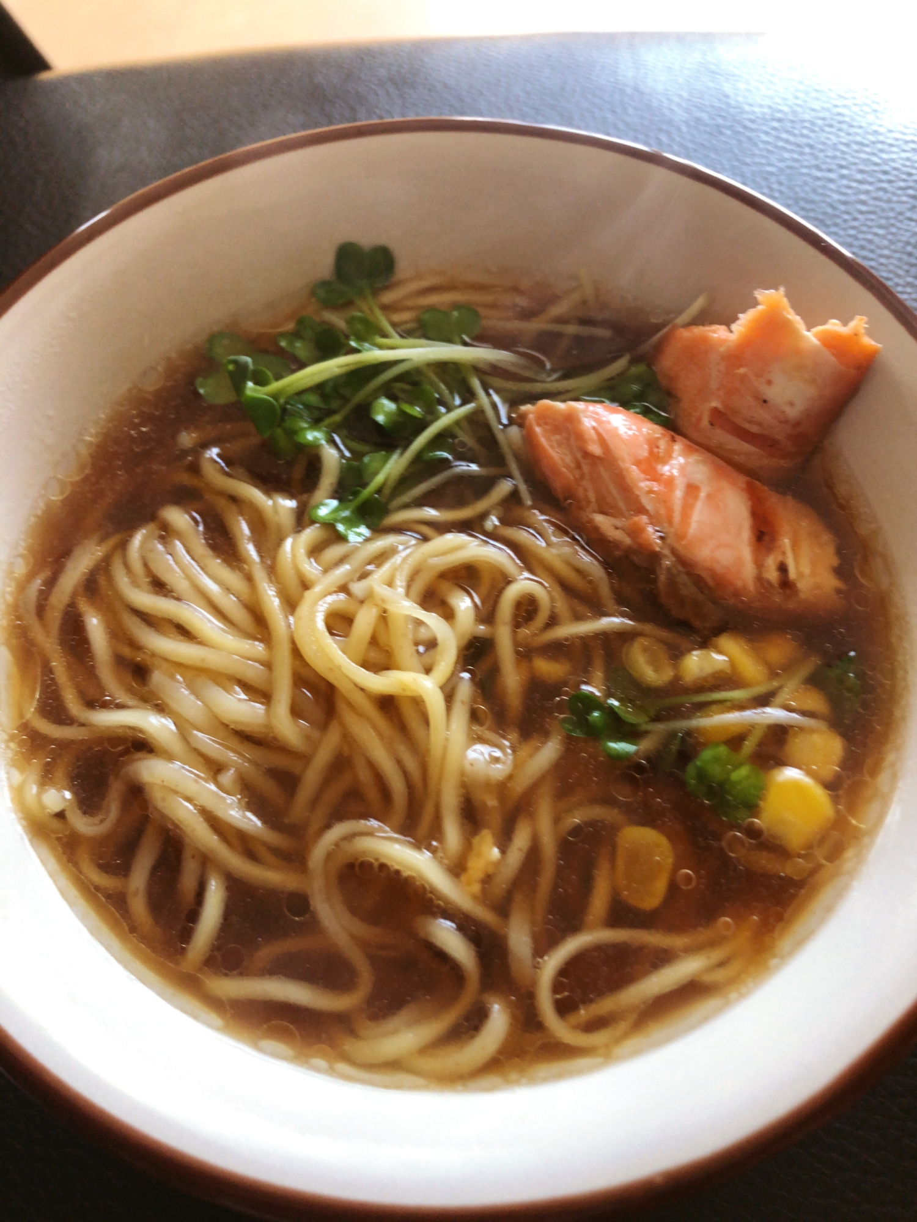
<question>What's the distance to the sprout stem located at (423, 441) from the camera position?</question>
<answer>around 8.6 inches</answer>
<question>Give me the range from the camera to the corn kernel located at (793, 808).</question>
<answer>around 7.4 inches</answer>
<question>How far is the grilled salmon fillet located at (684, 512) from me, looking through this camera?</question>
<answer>around 8.2 inches</answer>
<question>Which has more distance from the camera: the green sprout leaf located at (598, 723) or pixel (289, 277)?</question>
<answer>pixel (289, 277)</answer>
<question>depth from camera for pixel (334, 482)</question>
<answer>around 8.5 inches</answer>
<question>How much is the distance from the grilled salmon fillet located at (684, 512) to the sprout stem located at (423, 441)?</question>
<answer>around 2.0 inches</answer>
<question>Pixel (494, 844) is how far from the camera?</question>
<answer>around 7.5 inches</answer>
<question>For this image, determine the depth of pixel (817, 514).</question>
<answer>around 8.5 inches</answer>
